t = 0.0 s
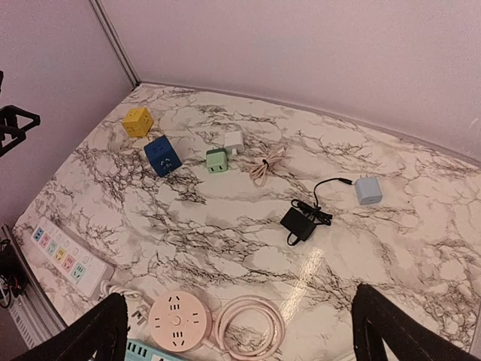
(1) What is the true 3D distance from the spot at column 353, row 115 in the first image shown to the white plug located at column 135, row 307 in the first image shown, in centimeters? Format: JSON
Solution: {"value_cm": 61.0}
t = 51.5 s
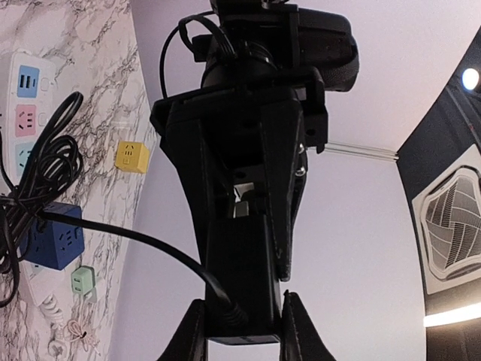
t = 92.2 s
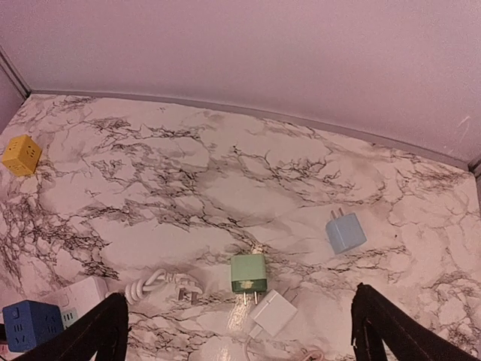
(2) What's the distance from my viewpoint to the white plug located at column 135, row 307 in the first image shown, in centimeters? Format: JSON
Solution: {"value_cm": 8.8}
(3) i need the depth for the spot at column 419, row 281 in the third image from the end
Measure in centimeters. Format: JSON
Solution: {"value_cm": 32.4}
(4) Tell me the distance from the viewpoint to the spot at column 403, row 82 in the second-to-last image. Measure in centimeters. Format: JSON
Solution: {"value_cm": 65.1}
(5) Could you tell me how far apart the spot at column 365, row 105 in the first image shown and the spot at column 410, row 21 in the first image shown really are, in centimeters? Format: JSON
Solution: {"value_cm": 22.8}
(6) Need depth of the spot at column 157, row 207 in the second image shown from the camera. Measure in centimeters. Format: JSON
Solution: {"value_cm": 75.6}
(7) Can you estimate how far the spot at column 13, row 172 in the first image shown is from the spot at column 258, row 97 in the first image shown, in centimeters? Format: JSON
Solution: {"value_cm": 81.5}
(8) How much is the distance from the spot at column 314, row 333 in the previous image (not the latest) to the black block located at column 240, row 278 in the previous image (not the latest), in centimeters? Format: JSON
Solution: {"value_cm": 3.3}
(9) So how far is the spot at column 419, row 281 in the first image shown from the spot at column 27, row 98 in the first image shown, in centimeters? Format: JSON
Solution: {"value_cm": 107.9}
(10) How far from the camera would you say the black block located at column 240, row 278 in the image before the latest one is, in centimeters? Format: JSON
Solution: {"value_cm": 8.8}
